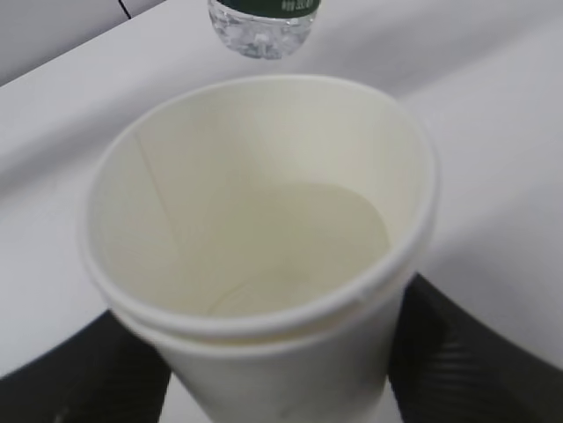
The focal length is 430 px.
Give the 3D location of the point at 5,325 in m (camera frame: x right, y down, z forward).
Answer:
(-0.177, 0.083, 0.277)

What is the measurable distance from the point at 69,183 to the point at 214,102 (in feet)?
0.997

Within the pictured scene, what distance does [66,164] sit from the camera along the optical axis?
397 mm

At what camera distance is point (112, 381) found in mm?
80

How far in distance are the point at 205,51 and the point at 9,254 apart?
0.274m

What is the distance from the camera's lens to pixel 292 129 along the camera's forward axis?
0.121 m

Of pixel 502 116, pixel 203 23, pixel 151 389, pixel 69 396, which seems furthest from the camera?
pixel 203 23

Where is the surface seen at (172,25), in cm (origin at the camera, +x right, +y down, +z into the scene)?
(-14.3, -21.9, 56.0)

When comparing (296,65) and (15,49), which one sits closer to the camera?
(296,65)

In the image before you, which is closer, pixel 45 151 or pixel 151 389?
pixel 151 389

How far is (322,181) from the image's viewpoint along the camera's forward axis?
5.07 inches

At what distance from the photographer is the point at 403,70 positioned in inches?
12.78

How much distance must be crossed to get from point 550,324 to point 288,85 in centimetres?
14.4

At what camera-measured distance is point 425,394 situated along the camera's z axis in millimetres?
94

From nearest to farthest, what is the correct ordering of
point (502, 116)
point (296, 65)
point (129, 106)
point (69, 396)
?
point (69, 396) < point (502, 116) < point (296, 65) < point (129, 106)

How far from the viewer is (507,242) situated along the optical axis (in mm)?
202

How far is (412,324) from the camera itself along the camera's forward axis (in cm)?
10.0

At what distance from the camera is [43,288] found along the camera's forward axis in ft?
0.947

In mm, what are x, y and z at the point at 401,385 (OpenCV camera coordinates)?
(29, 47, 107)

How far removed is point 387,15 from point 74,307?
34.4 cm

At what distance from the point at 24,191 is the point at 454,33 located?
38.6 centimetres

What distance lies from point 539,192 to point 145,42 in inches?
19.24

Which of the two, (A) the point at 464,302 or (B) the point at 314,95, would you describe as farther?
(A) the point at 464,302
